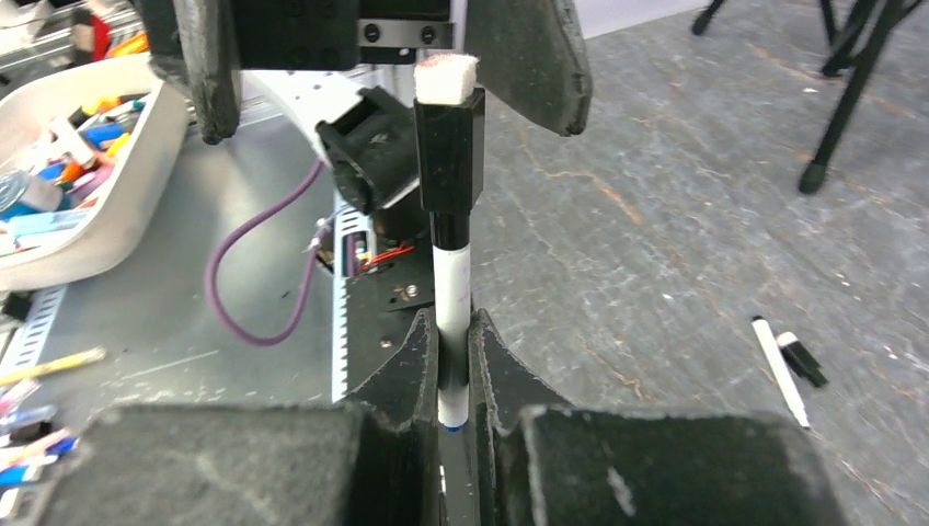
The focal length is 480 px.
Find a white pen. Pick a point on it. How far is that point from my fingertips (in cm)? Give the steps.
Where the fingertips would meet: at (457, 318), depth ≈ 15.0 cm
White pen: at (759, 323), depth ≈ 35.6 cm
Ahead = object depth − fingertip depth = 35.6 − 15.0 = 20.6 cm
Right of the fingertips ≈ 22.7 cm
Down from the fingertips ≈ 2.8 cm
Distance = √(ahead² + right² + down²) = √(20.6² + 22.7² + 2.8²) = 30.8 cm
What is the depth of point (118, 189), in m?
0.510
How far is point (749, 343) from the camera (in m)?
0.355
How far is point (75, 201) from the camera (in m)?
0.587
